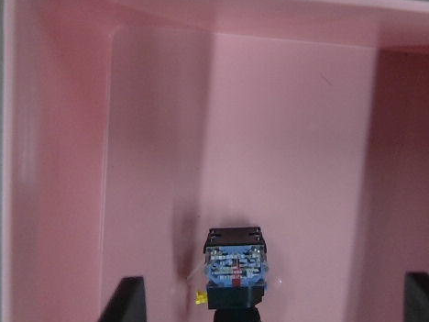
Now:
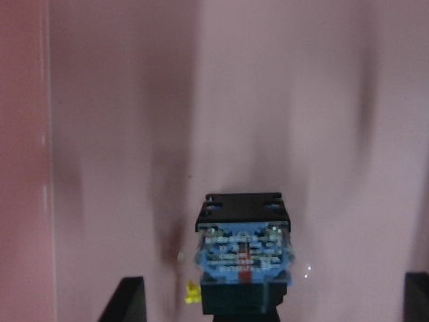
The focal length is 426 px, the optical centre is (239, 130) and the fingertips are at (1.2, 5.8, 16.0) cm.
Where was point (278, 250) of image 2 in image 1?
[258, 264]
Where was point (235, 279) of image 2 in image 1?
[229, 284]
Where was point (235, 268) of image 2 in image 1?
[229, 276]
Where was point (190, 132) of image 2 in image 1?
[199, 188]
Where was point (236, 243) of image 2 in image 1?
[231, 259]
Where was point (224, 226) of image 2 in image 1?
[222, 248]
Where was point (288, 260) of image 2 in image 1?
[264, 271]
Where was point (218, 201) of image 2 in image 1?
[218, 233]
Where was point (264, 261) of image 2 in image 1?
[249, 272]
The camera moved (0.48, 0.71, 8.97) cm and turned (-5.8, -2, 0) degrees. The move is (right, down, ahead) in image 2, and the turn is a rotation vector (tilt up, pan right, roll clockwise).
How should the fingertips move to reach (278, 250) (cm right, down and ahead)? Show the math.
Match in image 1: (258, 264)
Lens distortion: small
Without the rotation = (258, 264) rotated by (5.8, 2, 0) degrees = (272, 218)
Shift in y = 218 - 250 = -32 px
Pixels from centre = 218 - 130 = 88 px
Depth = (focal length · move down - pixels from centre · move ahead) / shift = (426 · 0.71 - 88 · 8.97) / (-32) = (302.46 - 789.36) / (-32) = -486.9 / (-32) = 15.2 cm
Right of the camera = (x - centre x) · depth / focal length = (278 - 239) · 15.2 / 426 = 1.4 cm
Down from the camera = (y - centre y) · depth / focal length = (250 - 130) · 15.2 / 426 = 4.3 cm
Offset = (right, down, depth) - fingertips = (1.4, 4.3, 15.2) - (1.2, 5.8, 16.0) = (0.2, -1.5, -0.8) cm
If I closed now, would that point be between the fingertips? maybe
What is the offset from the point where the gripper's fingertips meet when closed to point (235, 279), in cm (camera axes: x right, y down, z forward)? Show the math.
Match in image 1: (229, 284)
Lens distortion: small
Without the rotation = (229, 284) rotated by (5.8, 2, 0) degrees = (244, 237)
Shift in y = 237 - 279 = -42 px
Pixels from centre = 237 - 130 = 107 px
Depth = (focal length · move down - pixels from centre · move ahead) / shift = (426 · 0.71 - 107 · 8.97) / (-42) = (302.46 - 959.79) / (-42) = -657.33 / (-42) = 15.7 cm
Right of the camera = (x - centre x) · depth / focal length = (235 - 239) · 15.7 / 426 = -0.1 cm
Down from the camera = (y - centre y) · depth / focal length = (279 - 130) · 15.7 / 426 = 5.5 cm
Offset = (right, down, depth) - fingertips = (-0.1, 5.5, 15.7) - (1.2, 5.8, 16.0) = (-1.3, -0.3, -0.3) cm
If I closed now, would that point be between the fingertips? yes
